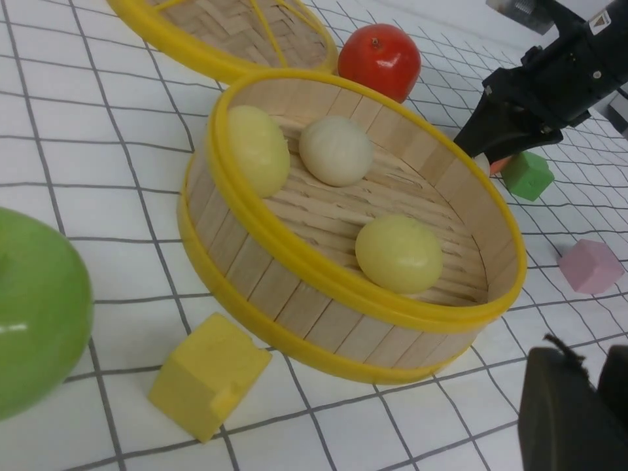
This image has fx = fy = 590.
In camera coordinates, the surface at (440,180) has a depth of 461 mm.
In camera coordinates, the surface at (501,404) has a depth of 377 mm.
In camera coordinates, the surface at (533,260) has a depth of 516 mm.
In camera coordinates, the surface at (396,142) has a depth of 463 mm.
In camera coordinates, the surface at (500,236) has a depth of 411 mm.
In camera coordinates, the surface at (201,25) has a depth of 477 mm.
